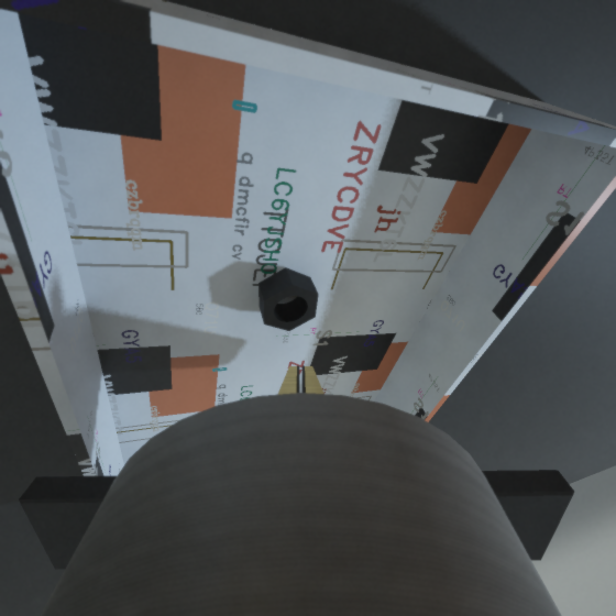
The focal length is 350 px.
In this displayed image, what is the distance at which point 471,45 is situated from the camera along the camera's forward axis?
3.10 inches

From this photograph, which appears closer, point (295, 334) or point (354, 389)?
point (295, 334)

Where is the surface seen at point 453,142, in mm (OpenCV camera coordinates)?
(38, -43, 90)

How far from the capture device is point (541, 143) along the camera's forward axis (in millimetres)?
92

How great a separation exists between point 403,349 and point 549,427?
0.801 ft

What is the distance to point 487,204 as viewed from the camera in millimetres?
108

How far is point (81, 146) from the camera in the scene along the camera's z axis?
0.07 metres

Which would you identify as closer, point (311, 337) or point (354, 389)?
point (311, 337)

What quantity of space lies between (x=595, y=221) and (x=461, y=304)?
67mm

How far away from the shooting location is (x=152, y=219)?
0.08 m

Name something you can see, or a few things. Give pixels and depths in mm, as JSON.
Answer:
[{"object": "tray", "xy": [251, 193], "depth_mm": 84}, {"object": "nut", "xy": [290, 309], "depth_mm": 109}]

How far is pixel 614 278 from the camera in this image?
0.17 meters

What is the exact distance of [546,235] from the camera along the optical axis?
0.09 meters

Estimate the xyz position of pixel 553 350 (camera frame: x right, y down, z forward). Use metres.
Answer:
(0.141, 0.024, 0.200)

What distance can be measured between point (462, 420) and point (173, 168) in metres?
0.23

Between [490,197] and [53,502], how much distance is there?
13.2 centimetres

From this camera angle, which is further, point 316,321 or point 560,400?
point 560,400

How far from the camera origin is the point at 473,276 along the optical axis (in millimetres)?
114
